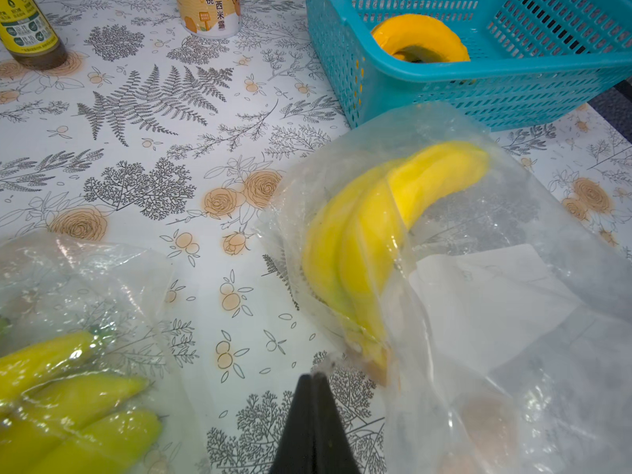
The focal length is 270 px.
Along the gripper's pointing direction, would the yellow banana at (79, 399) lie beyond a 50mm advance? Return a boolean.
false
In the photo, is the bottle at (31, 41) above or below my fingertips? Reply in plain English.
The bottle at (31, 41) appears above the fingertips in the photo.
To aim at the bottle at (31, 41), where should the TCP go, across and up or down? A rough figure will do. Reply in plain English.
Go 255mm to the left and 126mm up.
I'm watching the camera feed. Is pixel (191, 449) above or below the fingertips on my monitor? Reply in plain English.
In the picture, pixel (191, 449) is below the fingertips.
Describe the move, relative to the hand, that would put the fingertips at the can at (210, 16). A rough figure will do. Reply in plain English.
Head 112mm to the left, 159mm up and 317mm forward.
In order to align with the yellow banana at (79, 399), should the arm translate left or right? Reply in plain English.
left
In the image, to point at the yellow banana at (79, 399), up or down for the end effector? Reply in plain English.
Down in the wrist-cam view.
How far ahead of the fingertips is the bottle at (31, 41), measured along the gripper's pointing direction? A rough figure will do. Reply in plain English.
I'd say 232mm.
